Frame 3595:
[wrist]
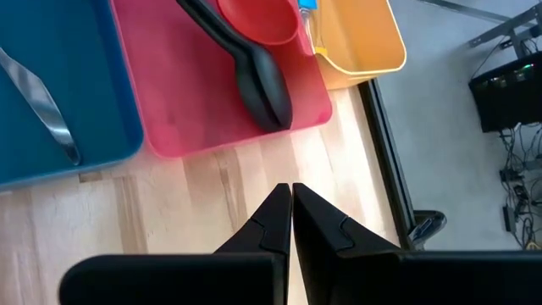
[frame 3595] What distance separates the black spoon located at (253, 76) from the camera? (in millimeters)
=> The range from the camera to the black spoon located at (253, 76) is 275 millimeters.
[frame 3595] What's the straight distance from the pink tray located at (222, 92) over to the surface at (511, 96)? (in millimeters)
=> The estimated distance from the surface at (511, 96) to the pink tray located at (222, 92) is 2656 millimeters.
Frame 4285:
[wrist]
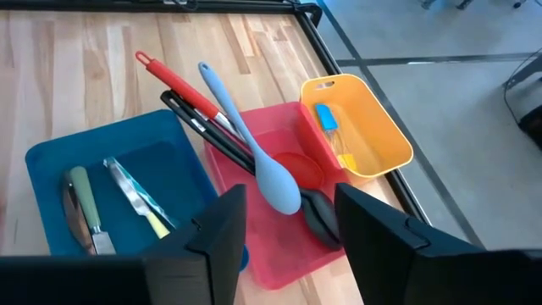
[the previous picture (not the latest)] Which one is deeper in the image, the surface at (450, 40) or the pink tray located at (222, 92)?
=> Of the pink tray located at (222, 92) and the surface at (450, 40), the one sitting further away is the surface at (450, 40).
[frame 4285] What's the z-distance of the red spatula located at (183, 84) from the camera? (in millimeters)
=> Measured from the camera, the red spatula located at (183, 84) is 378 millimeters away.
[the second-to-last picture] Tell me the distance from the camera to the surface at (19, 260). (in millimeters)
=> Along the camera's viewing axis, the surface at (19, 260) is 205 millimeters out.
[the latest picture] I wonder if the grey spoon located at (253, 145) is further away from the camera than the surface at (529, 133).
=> no
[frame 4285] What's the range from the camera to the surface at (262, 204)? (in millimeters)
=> Looking through the camera, the surface at (262, 204) is about 437 millimeters away.
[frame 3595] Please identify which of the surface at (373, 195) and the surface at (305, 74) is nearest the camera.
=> Comparing the surface at (373, 195) with the surface at (305, 74), the nearer to the camera is the surface at (305, 74).
